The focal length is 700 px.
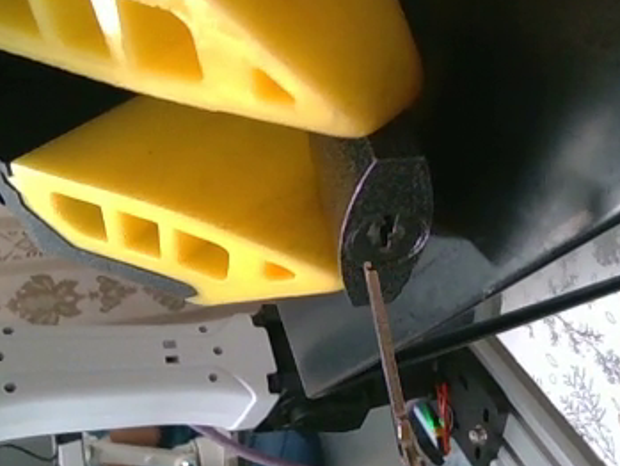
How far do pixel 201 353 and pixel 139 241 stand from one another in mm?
316

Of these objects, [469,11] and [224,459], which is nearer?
[469,11]

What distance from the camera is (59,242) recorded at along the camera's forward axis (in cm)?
14.1

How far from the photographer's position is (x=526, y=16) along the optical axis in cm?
9.2

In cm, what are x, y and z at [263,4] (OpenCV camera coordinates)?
(-0.5, -2.7, 8.5)

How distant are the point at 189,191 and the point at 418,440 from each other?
0.51m

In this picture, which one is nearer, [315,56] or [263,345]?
[315,56]

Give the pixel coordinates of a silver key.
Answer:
(407, 438)

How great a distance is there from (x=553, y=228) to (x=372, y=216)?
2.8 centimetres

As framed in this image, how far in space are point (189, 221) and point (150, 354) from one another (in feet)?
1.06

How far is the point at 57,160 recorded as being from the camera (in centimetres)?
12.6

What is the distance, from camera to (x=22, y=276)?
74.1 centimetres

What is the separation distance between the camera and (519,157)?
0.322 ft

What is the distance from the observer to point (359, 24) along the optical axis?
91 mm

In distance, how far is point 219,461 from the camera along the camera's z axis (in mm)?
1440

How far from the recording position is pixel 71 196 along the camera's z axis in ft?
0.41

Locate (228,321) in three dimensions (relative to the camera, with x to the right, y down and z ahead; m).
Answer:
(-0.051, 0.057, 0.459)
